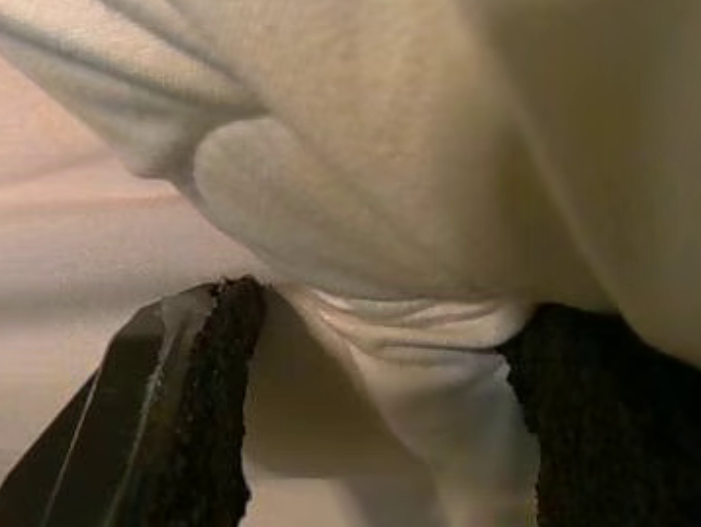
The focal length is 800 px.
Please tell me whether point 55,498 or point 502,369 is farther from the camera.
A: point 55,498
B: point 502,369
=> B
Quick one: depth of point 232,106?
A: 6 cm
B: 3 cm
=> A
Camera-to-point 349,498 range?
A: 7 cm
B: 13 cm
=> B
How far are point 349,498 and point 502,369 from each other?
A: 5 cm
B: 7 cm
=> A
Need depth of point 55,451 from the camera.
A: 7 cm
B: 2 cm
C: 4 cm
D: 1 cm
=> A
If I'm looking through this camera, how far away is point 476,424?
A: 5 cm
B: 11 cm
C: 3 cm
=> B
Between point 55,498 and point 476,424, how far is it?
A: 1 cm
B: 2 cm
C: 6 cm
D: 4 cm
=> C
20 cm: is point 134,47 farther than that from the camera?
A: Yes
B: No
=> B
